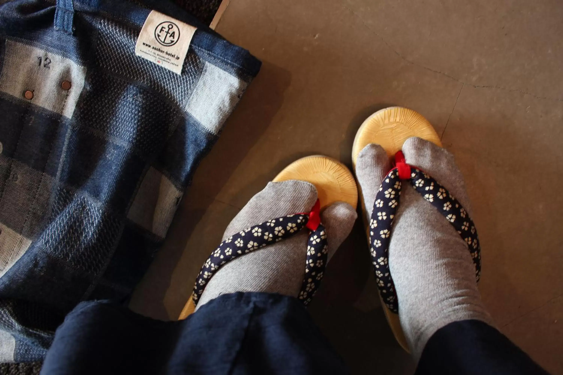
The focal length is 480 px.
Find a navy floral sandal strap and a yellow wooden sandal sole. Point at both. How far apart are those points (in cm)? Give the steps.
Navy floral sandal strap: at (389, 213), depth ≈ 47.0 cm
Yellow wooden sandal sole: at (391, 142), depth ≈ 50.9 cm
Difference across the image ≈ 7.4 cm
Depth difference = 50.9 - 47.0 = 3.9 cm
Straight-line distance = √(difference across the image² + depth difference²) = √(7.4² + 3.9²) = 8.4 cm
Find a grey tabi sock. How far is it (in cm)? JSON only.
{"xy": [425, 245], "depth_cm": 45.7}
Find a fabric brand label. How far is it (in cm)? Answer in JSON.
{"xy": [164, 41], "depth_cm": 43.5}
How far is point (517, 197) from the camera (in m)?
0.523
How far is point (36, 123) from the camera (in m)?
0.442
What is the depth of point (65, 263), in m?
0.441
